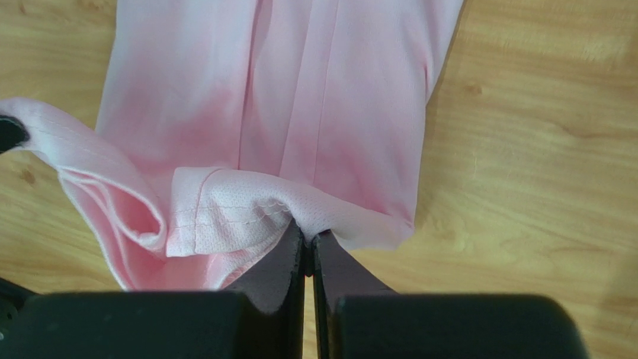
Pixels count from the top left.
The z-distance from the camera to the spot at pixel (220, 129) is 26.0 cm.
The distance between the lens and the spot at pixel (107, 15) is 28.1 cm.
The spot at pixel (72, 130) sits 17.9 cm from the camera.
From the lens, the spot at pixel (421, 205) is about 24.4 cm away.
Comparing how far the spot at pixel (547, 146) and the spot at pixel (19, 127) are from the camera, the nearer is the spot at pixel (19, 127).
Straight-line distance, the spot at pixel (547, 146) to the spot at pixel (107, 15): 31.4 cm.
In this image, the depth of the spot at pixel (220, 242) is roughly 15.5 cm.
